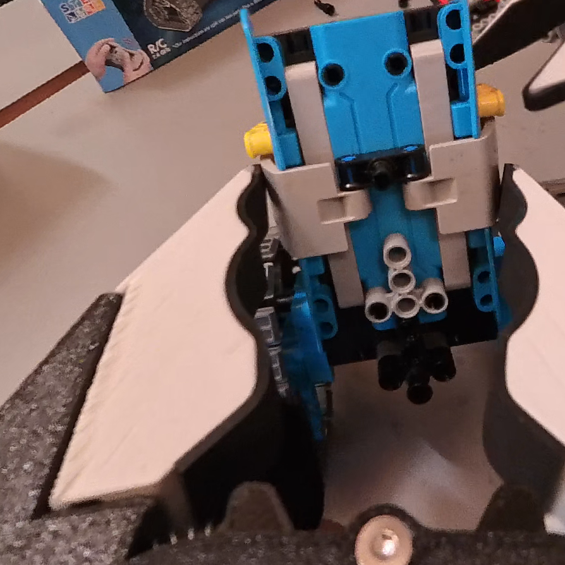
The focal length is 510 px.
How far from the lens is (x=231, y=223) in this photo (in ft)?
0.364

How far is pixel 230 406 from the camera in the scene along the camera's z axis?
0.075 m

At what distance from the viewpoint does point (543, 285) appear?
0.084 meters

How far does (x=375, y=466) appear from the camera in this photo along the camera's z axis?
7.96 inches

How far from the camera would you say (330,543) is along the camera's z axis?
0.183 feet

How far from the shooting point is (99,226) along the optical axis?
315 mm

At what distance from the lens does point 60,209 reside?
33.2 centimetres

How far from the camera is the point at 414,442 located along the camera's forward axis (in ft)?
0.661
